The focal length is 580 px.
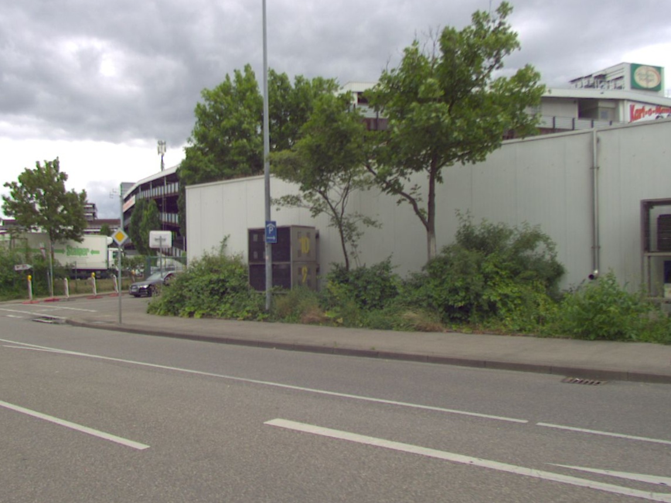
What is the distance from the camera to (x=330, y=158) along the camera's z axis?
14.4 metres

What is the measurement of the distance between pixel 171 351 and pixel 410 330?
539 cm

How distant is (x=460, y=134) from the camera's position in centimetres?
1281

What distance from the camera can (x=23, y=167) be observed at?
37814mm

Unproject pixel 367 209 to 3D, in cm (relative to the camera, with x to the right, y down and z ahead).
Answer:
(93, -124, 1842)

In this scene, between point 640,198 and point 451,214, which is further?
point 451,214

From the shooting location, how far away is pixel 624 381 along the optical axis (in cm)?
873

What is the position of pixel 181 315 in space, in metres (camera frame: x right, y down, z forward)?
(-5.01, 2.05, 18.53)

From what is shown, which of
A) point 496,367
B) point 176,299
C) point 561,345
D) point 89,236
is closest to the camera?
point 496,367

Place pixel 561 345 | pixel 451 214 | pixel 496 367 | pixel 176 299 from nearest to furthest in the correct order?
pixel 496 367 → pixel 561 345 → pixel 451 214 → pixel 176 299

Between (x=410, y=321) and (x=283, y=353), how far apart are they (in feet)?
12.6

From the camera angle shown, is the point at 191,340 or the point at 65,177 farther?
the point at 65,177

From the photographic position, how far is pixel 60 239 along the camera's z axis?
1585 inches

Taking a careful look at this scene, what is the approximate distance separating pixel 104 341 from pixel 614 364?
10.3 m

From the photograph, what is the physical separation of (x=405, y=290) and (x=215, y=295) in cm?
642

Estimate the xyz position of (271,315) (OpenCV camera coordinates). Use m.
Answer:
(-1.88, 1.79, 16.79)

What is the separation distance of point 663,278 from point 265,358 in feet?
26.1

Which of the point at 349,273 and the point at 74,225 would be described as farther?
the point at 74,225

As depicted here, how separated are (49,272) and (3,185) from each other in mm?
6290

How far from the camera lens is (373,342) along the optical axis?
11.9m

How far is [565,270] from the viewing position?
1558cm

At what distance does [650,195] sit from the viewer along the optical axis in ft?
43.5

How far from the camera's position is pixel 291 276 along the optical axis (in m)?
17.8
